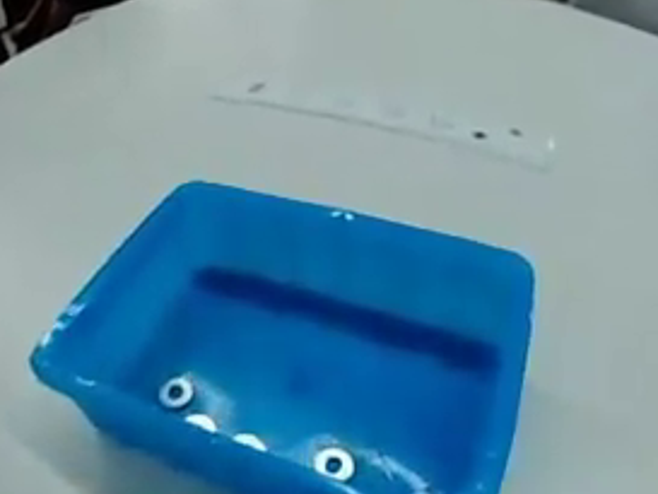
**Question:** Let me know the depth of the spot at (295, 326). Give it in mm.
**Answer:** About 239 mm

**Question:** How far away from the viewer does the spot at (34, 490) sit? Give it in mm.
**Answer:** About 174 mm

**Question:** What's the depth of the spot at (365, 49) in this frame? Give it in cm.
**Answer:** About 51.9 cm

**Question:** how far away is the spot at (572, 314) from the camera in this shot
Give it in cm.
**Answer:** About 24.9 cm

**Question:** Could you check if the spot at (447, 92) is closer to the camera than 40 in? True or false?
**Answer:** True

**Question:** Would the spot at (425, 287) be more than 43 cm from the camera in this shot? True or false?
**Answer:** False

